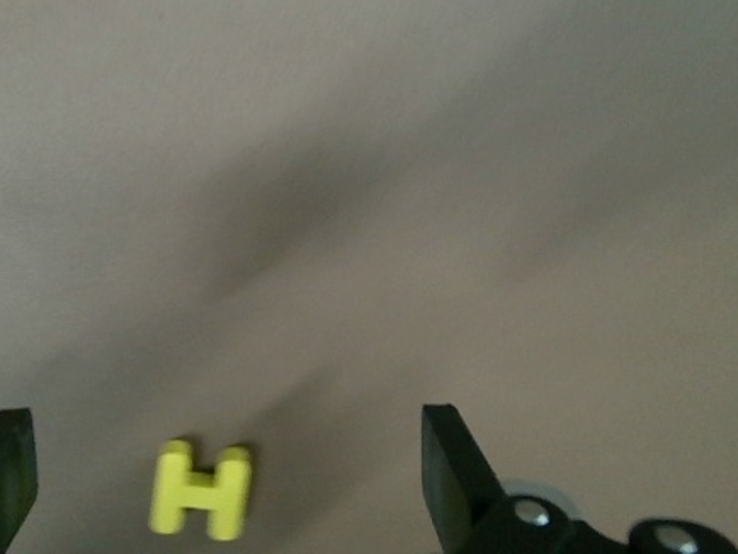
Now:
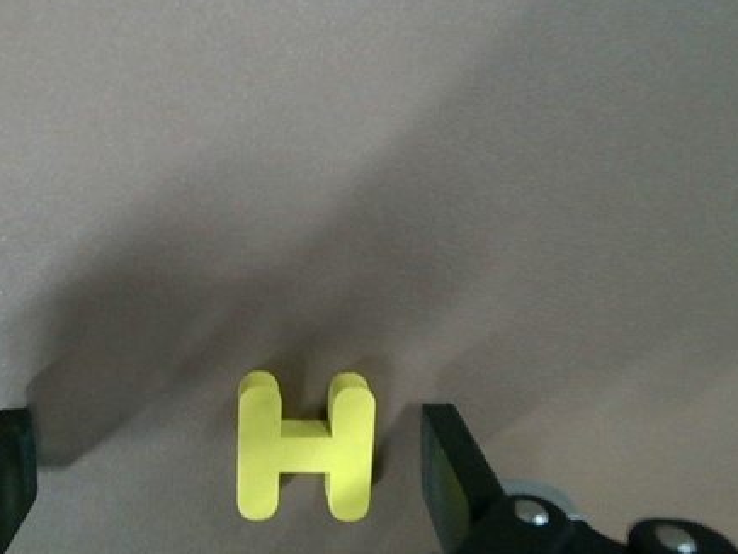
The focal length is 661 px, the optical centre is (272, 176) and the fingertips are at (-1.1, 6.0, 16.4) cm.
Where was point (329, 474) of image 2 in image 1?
[214, 511]
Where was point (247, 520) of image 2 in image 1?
[157, 532]
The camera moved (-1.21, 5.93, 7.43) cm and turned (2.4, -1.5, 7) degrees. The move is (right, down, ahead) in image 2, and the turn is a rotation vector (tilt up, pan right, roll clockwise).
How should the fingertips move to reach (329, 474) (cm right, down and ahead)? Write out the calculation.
In image 1: (214, 511)
Lens distortion: small
Corrected for the turn = (214, 511) rotated by (-2.4, 1.5, -7) degrees = (274, 550)
Disparity in y = 550 - 474 = 76 px
Pixels from centre = 550 - 176 = 374 px
Depth = (focal length * move down - pixels from centre * move ahead) / disparity = (661 * 5.93 - 374 * 7.43) / 76 = (3919.73 - 2778.82) / 76 = 1140.91 / 76 = 15.0 cm
Right of the camera = (x - centre x) * depth / focal length = (329 - 272) * 15.0 / 661 = 1.3 cm
Down from the camera = (y - centre y) * depth / focal length = (474 - 176) * 15.0 / 661 = 6.8 cm
From the fingertips = (right, down, depth) - fingertips = (1.3, 6.8, 15.0) - (-1.1, 6.0, 16.4) = (2.4, 0.8, -1.4) cm
Between the fingers? maybe
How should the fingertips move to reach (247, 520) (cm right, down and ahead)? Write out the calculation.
In image 1: (157, 532)
Lens distortion: small
Corrected for the turn = (157, 532) rotated by (-2.4, 1.5, -7) degrees = (219, 578)
Disparity in y = 578 - 520 = 58 px
Pixels from centre = 578 - 176 = 402 px
Depth = (focal length * move down - pixels from centre * move ahead) / disparity = (661 * 5.93 - 402 * 7.43) / 58 = (3919.73 - 2986.86) / 58 = 932.87 / 58 = 16.1 cm
Right of the camera = (x - centre x) * depth / focal length = (247 - 272) * 16.1 / 661 = -0.6 cm
Down from the camera = (y - centre y) * depth / focal length = (520 - 176) * 16.1 / 661 = 8.4 cm
From the fingertips = (right, down, depth) - fingertips = (-0.6, 8.4, 16.1) - (-1.1, 6.0, 16.4) = (0.5, 2.4, -0.3) cm
Between the fingers? no
